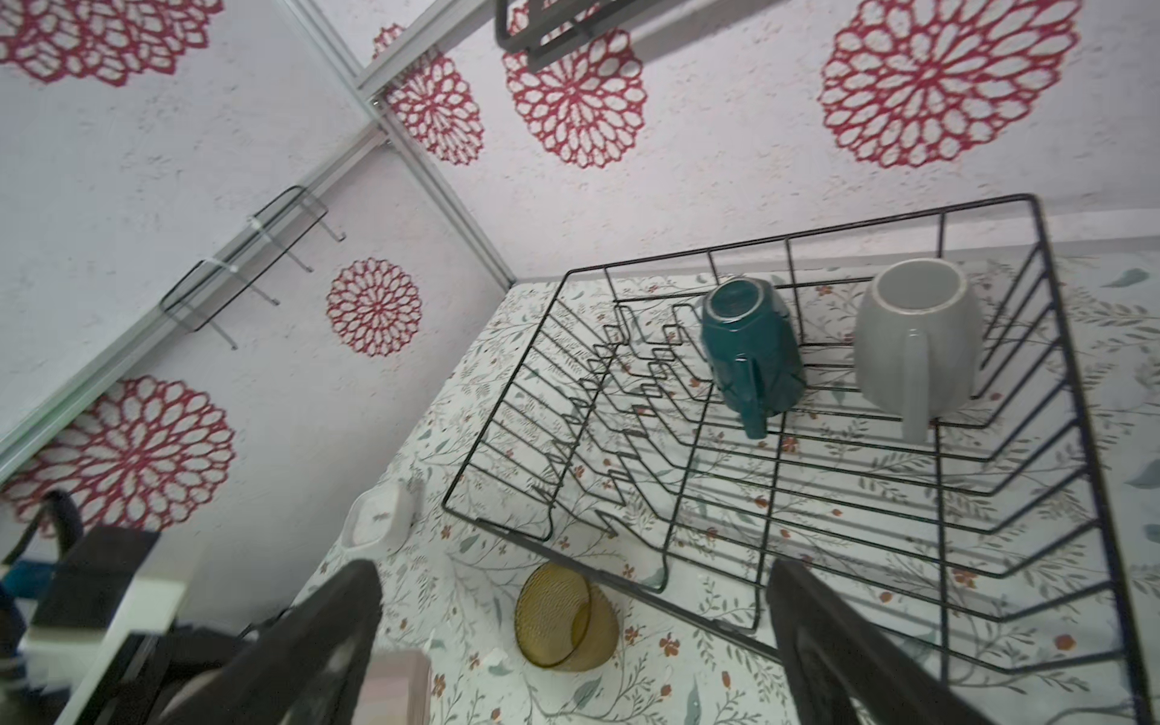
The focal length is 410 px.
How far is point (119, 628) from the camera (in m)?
0.178
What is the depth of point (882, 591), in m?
0.297
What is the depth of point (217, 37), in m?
0.570
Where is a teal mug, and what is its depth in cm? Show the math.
Location: (747, 328)
Opposite edges: (733, 279), (768, 415)
Span in pixels = sqrt((768 - 733)**2 + (415 - 279)**2) = 140 px
Real span ~ 12.3 cm
Distance from the camera = focal length * real span / span in pixels = 410 * 12.3 / 140 = 36.0 cm
